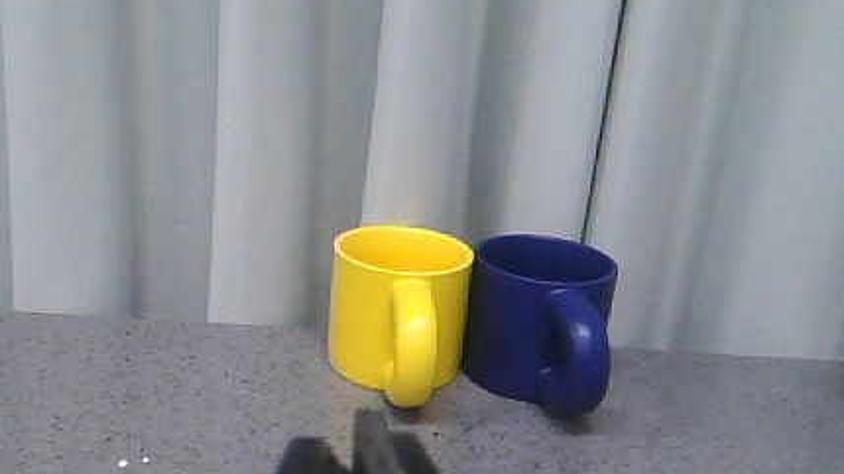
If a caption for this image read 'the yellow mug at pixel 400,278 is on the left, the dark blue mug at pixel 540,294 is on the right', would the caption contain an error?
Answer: No
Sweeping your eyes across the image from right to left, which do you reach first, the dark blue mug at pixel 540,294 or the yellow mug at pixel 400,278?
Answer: The dark blue mug
